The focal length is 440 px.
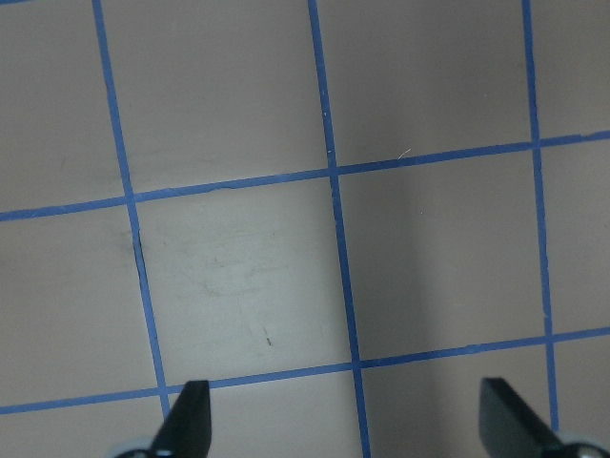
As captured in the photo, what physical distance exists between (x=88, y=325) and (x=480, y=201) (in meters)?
0.495

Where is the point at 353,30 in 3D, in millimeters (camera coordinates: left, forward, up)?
(-50, 501, 225)

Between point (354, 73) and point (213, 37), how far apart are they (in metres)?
0.164

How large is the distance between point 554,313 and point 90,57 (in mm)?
627

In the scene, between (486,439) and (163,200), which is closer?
(486,439)

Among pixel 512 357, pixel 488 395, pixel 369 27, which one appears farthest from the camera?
pixel 512 357

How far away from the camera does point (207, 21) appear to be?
497 mm

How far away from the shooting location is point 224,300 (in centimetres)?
53.2

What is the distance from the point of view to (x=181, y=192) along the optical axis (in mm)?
517

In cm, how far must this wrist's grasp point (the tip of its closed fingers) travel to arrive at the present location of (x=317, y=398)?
41.6

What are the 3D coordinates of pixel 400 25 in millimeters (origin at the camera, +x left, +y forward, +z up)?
(-104, 501, 231)

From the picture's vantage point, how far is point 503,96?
1.679 feet

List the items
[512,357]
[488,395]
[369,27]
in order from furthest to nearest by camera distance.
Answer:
1. [512,357]
2. [369,27]
3. [488,395]

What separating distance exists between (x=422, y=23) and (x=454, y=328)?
36.2 cm

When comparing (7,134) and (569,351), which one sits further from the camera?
(569,351)

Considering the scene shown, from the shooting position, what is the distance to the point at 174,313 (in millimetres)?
532

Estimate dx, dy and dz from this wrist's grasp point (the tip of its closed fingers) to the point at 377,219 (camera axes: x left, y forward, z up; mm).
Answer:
(-70, 364, 68)

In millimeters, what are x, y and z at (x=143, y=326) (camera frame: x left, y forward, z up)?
(201, 534, -119)

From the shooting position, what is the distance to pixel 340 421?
1.809 ft

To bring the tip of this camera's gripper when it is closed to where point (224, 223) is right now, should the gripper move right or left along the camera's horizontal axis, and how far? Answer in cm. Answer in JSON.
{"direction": "left", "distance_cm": 11.2}

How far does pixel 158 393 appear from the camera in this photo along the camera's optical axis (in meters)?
0.543

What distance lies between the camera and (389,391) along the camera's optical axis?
0.548 m

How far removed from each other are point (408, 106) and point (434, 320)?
0.846 ft

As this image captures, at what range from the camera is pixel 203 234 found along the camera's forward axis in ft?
1.716

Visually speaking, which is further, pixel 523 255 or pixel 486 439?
pixel 523 255

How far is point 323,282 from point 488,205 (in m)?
0.217

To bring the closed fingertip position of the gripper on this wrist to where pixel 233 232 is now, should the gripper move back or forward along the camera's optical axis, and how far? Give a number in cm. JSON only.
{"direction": "forward", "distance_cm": 36.3}
